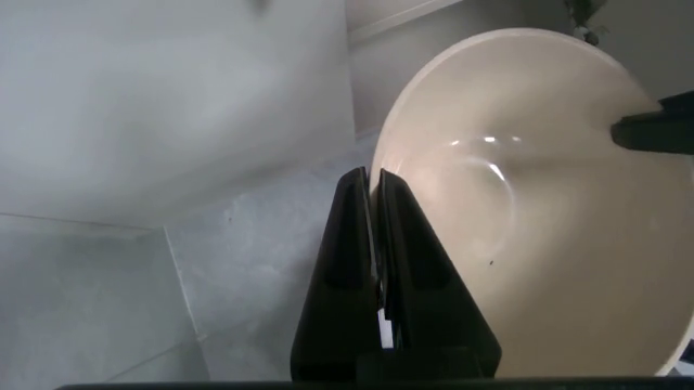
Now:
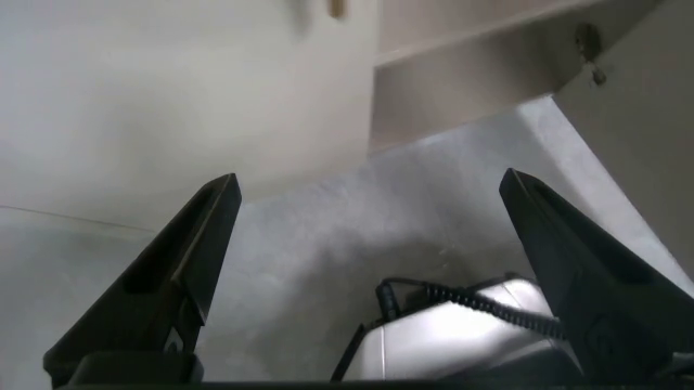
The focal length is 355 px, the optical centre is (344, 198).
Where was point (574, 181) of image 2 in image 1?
hidden
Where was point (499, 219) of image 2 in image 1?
hidden
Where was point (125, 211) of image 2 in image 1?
[109, 210]
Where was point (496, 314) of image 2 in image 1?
hidden
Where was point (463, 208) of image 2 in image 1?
hidden
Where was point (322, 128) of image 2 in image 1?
[301, 112]
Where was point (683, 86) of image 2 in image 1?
[677, 43]
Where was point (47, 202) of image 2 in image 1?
[23, 205]
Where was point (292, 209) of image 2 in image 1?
[284, 198]
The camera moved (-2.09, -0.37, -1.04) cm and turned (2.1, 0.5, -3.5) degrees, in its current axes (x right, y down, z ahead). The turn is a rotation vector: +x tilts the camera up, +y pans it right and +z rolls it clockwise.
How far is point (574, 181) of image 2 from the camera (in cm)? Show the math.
Same point in image 1: hidden, so can't triangulate
Estimated depth ≈ 71.8 cm
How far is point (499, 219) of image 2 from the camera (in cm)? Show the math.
Same point in image 1: hidden, so can't triangulate
Estimated depth ≈ 70.8 cm
